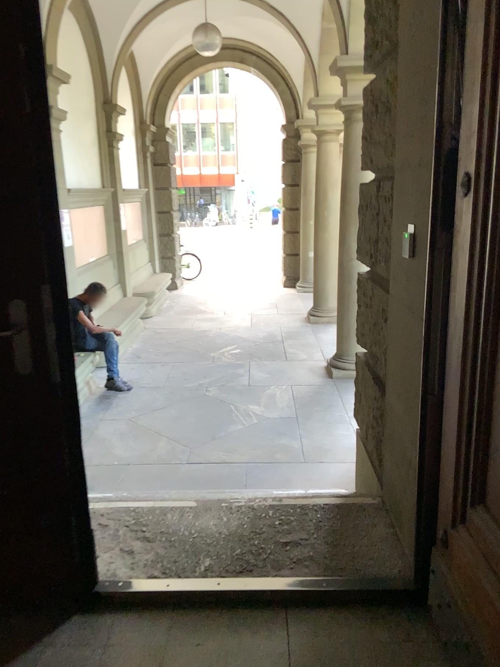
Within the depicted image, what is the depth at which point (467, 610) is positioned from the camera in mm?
1609

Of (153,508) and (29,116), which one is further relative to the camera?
(153,508)

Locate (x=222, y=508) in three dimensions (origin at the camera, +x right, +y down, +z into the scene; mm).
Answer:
(-125, 790, 2657)

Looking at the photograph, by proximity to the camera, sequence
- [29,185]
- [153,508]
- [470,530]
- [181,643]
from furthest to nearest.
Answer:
[153,508] → [181,643] → [29,185] → [470,530]

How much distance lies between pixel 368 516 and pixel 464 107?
1.74 metres

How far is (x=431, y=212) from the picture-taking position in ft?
6.15

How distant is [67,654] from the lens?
189 cm

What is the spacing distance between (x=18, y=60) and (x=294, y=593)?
194 centimetres

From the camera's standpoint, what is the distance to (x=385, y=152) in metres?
2.77

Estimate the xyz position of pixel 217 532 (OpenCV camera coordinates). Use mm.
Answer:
(-138, 834, 2456)

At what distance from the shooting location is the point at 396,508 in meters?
2.51

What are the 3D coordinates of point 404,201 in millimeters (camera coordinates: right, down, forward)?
(668, -569, 2540)

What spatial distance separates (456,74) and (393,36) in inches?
44.7

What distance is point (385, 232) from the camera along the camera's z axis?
280 centimetres

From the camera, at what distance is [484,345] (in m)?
1.53

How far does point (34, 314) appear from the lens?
1.82 meters

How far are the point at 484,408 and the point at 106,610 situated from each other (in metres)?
1.48

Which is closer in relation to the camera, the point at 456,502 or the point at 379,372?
the point at 456,502

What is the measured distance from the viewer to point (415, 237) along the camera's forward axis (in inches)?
81.0

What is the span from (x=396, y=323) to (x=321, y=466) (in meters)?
2.47

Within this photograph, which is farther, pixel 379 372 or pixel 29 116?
pixel 379 372

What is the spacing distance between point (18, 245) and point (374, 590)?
169cm

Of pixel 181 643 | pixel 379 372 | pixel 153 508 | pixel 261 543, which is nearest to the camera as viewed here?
pixel 181 643
